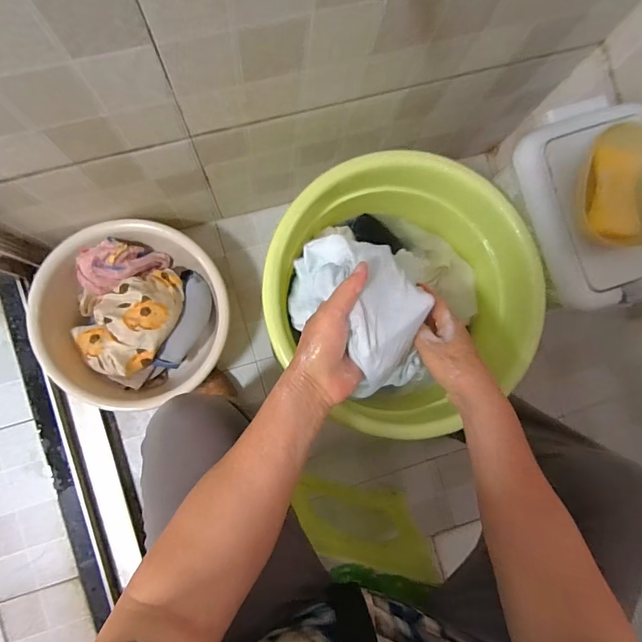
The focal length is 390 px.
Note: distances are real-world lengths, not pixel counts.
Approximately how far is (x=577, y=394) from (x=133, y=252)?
0.936m

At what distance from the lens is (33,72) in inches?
14.36

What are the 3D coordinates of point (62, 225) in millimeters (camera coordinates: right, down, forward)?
(-424, -154, 645)

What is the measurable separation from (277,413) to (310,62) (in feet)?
1.278

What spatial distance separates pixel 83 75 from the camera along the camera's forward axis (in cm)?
38.2

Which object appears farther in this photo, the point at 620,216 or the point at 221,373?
the point at 221,373

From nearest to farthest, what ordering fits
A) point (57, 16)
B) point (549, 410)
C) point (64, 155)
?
1. point (57, 16)
2. point (64, 155)
3. point (549, 410)

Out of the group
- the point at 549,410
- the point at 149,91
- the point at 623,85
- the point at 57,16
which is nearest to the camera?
the point at 57,16

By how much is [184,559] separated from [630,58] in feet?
2.585

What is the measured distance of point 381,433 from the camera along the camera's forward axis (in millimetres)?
470

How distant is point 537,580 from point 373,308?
0.254m

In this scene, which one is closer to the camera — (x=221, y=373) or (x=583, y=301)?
(x=583, y=301)

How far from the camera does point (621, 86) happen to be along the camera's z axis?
58.2 cm

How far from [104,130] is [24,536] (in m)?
0.715

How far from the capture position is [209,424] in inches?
14.16

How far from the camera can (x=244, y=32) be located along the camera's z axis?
1.292 feet

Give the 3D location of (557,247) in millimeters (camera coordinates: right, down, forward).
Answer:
(303, -93, 519)

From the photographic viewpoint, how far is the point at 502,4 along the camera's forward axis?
465mm

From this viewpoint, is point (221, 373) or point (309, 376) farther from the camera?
point (221, 373)

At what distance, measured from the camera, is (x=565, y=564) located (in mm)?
299

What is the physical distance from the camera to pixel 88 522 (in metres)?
0.664

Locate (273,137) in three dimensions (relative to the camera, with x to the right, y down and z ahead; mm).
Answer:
(-69, -260, 577)

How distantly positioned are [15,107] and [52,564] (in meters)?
0.735
